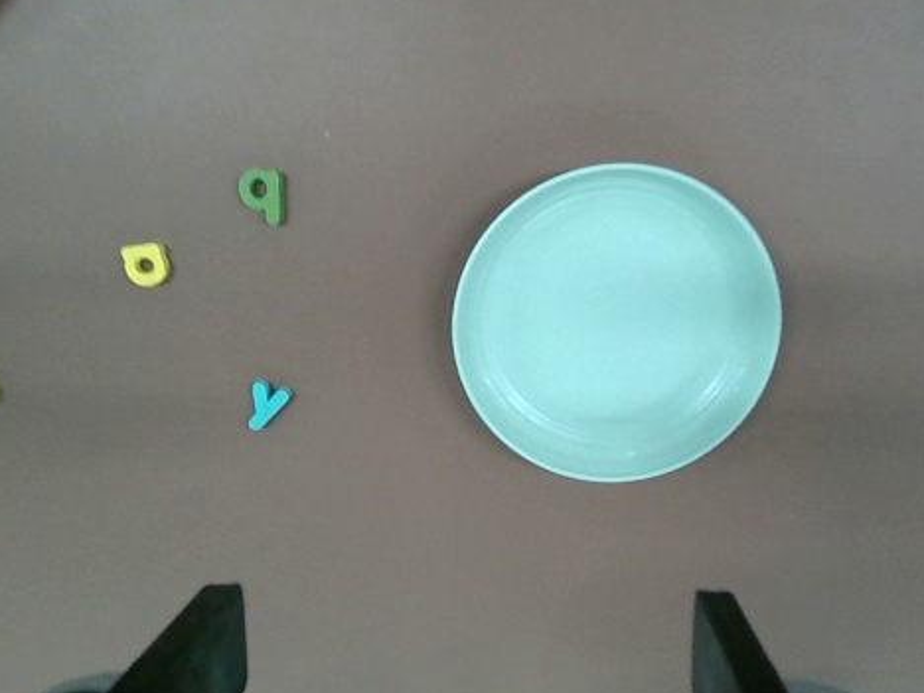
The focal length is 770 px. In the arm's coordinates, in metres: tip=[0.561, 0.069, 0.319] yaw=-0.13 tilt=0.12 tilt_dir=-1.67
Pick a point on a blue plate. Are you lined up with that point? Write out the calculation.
Blue plate: pixel (615, 320)
Going straight down, the gripper lands at: (500, 304)
Gap right in the picture ≈ 0.072 m
Gap up in the picture ≈ -0.013 m
Picture right, in the arm's axes = (cos(yaw), sin(yaw)) = (cos(-0.13), sin(-0.13)) = (0.992, -0.130)
Picture up, in the arm's axes = (-sin(yaw), cos(yaw)) = (0.130, 0.992)
Move = gap right × picture right + gap up × picture up = 0.072 × (0.992, -0.130) + (-0.013) × (0.130, 0.992) = (0.070, -0.022) m
New position = tip + move = (0.561, 0.069) + (0.070, -0.022) = (0.631, 0.047) m
Length of the move = √(0.070² + (-0.022)²) = 0.073 m
Lined up (within 0.02 m)? 0.073 ≥ 0.02, so no
